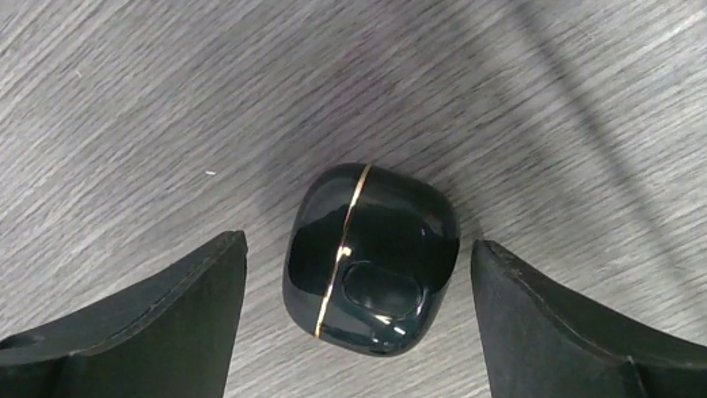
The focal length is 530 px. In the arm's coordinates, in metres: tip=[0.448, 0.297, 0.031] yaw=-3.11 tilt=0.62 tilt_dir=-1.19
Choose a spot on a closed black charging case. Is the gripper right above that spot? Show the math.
Closed black charging case: at (369, 256)
Going straight down, the gripper lands at: (357, 256)
Offset right in the image ≈ 0.006 m
Offset up in the image ≈ 0.005 m
Image right, in the arm's axes = (cos(yaw), sin(yaw)) = (cos(-3.11), sin(-3.11)) = (-1.000, -0.032)
Image up, in the arm's axes = (-sin(yaw), cos(yaw)) = (0.032, -1.000)
Move = offset right × image right + offset up × image up = 0.006 × (-1.000, -0.032) + 0.005 × (0.032, -1.000) = (-0.006, -0.005) m
Target = tip + move = (0.448, 0.297) + (-0.006, -0.005) = (0.442, 0.292) m
Distance to move = √((-0.006)² + (-0.005)²) = 0.008 m
Lined up (within 0.02 m)? 0.008 < 0.02, so yes
